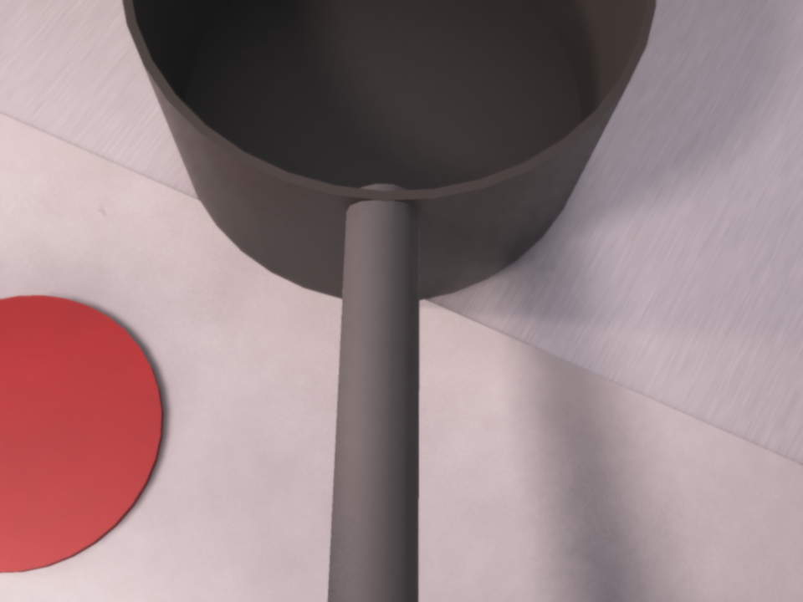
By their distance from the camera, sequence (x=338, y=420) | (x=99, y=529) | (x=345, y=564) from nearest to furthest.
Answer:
(x=345, y=564) → (x=338, y=420) → (x=99, y=529)

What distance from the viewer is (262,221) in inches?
13.28

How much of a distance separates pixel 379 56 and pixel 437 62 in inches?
0.93

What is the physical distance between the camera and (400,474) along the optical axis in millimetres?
253

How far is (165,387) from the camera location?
1.212ft

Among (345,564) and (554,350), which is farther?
(554,350)

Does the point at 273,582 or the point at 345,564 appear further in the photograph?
the point at 273,582

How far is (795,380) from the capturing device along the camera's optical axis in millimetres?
381

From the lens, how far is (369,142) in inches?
15.83

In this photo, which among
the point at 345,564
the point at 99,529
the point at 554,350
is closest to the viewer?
the point at 345,564

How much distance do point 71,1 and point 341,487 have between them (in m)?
0.272

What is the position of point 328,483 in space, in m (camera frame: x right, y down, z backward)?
(-0.026, 0.065, -0.360)

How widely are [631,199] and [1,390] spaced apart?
249mm

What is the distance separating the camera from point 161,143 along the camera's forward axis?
15.93 inches

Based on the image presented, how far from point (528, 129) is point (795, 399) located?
145mm

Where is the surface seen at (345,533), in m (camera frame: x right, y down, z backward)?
(-0.014, 0.056, -0.246)

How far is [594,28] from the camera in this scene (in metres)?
0.385

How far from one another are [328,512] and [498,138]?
0.160 m

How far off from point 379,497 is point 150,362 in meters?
0.153

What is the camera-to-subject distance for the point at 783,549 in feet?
1.176

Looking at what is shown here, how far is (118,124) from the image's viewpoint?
40.7 centimetres

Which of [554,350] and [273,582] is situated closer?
[273,582]

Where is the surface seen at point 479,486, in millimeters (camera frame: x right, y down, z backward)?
(28, 66, -362)
